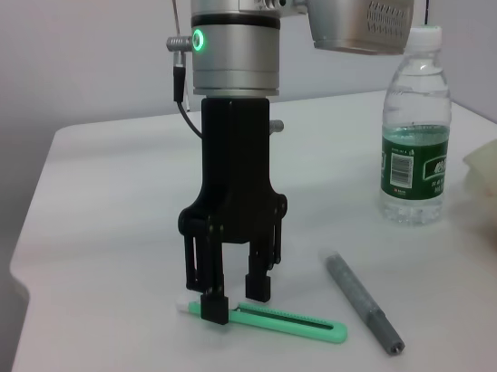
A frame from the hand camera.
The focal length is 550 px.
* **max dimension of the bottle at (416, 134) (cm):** 18.0
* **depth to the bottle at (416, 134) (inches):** 19.1
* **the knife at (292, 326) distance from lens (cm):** 38.4
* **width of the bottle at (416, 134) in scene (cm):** 5.9
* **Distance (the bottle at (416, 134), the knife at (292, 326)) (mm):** 206
